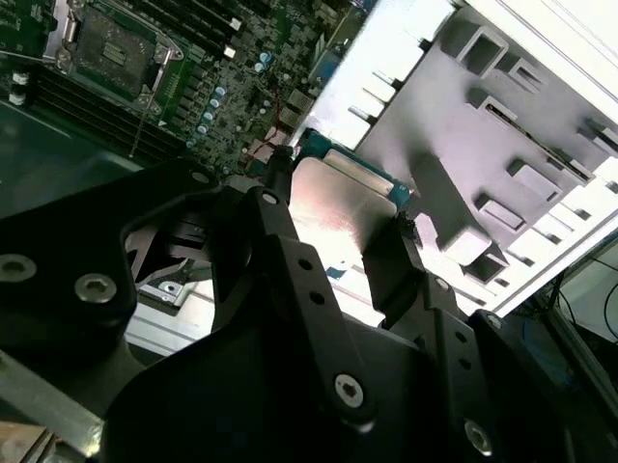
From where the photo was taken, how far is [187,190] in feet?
0.322

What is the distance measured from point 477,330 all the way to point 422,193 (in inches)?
10.53

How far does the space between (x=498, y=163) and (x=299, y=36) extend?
0.232 metres

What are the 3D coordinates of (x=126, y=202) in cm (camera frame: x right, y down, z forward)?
(-4.0, -0.6, 8.5)

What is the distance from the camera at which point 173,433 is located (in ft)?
0.174

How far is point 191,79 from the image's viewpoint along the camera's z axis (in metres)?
0.331

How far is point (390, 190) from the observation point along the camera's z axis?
0.462 ft

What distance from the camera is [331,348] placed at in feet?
0.222

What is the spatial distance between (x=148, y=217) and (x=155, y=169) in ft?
0.066

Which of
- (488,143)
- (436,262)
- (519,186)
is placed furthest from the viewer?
(436,262)

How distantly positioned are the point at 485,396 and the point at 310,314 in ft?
0.131

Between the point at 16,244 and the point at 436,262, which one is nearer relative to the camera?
the point at 16,244

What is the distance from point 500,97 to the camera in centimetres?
35.1

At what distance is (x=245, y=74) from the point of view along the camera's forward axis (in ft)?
1.093

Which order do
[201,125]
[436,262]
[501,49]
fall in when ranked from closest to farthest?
[501,49]
[201,125]
[436,262]

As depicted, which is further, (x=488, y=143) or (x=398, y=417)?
(x=488, y=143)

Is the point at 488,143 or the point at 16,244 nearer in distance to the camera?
the point at 16,244

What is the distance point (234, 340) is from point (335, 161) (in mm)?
80

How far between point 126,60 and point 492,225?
1.321ft

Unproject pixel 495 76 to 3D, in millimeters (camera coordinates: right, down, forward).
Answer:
(169, -138, 341)

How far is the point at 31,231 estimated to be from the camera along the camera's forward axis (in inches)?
2.65

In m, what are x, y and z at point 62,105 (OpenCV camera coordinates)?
(-0.225, -0.114, 0.349)

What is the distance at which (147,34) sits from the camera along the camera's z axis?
1.037ft
